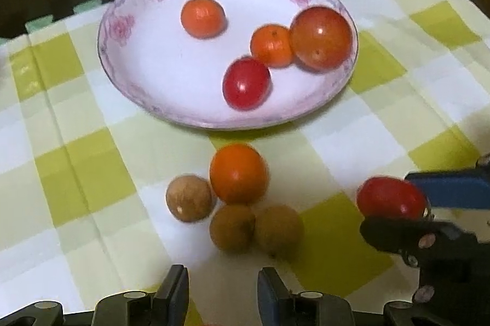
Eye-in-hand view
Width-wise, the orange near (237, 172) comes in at 0.032 metres.
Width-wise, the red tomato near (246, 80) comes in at 0.029 metres.
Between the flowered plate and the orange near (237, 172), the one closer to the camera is the orange.
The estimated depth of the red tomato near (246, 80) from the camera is 0.245 metres.
